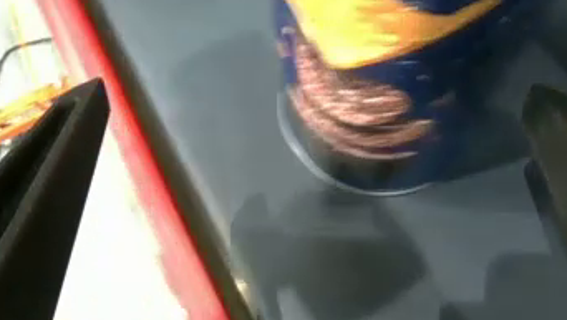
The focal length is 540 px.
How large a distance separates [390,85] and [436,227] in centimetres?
8.4

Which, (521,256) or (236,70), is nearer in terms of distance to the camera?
(521,256)

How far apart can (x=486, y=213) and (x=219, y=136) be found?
102 millimetres

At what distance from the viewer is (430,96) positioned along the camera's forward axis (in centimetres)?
12.3

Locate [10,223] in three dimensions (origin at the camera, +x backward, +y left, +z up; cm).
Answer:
(-8.4, 4.2, -1.0)

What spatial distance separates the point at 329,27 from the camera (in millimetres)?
111

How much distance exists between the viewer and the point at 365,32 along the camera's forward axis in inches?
4.17

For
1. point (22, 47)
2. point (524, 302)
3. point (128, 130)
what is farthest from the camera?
point (22, 47)

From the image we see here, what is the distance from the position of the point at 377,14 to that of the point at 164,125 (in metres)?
0.131

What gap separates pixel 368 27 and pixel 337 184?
0.096 meters

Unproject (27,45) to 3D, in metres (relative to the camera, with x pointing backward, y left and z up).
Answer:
(-1.355, 0.653, 0.292)

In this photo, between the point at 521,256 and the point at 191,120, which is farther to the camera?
the point at 191,120

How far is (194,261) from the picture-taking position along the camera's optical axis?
187 mm

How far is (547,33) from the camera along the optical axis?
0.216 meters

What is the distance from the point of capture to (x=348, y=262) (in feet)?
0.613

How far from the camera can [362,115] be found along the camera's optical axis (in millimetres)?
133

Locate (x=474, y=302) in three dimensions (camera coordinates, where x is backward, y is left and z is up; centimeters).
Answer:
(-17.7, -6.1, -4.5)

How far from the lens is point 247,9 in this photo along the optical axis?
0.786 ft

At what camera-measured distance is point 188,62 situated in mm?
230

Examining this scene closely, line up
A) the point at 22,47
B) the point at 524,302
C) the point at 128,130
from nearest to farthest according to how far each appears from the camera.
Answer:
the point at 524,302
the point at 128,130
the point at 22,47

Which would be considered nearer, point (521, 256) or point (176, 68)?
point (521, 256)

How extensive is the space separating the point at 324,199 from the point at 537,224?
73 millimetres

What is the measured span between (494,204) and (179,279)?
0.113m
